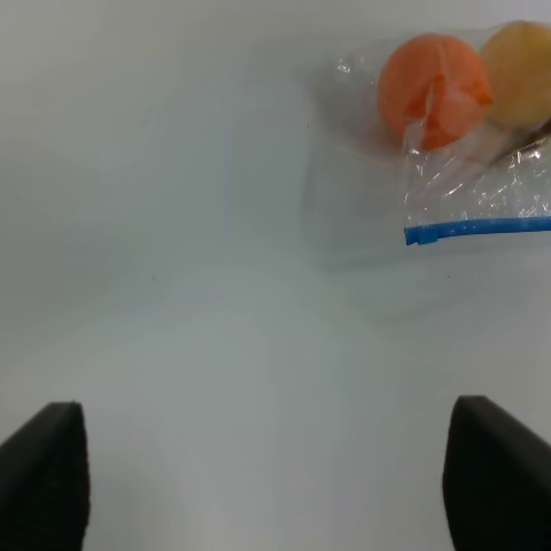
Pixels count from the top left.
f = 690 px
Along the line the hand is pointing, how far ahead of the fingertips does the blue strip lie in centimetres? 33.0
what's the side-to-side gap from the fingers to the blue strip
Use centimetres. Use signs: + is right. 10.8
